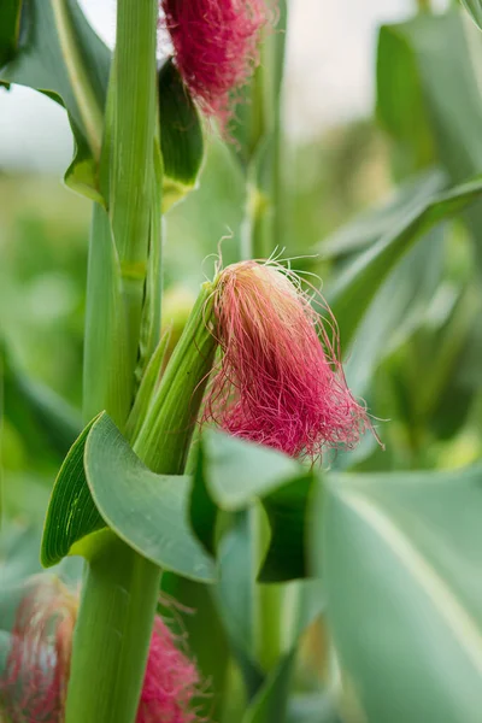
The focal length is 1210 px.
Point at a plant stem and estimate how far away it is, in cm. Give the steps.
Location: (113, 636)
Edges: (97, 721), (125, 545)
Span in pixels = sqrt((125 - 97)**2 + (721 - 545)**2) = 178 px
Physical span ~ 7.5 cm
Depth = focal length * physical span / span in pixels = 1210 * 7.5 / 178 = 51.0 cm
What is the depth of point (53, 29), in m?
0.54
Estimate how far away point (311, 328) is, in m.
0.50
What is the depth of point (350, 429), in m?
0.53
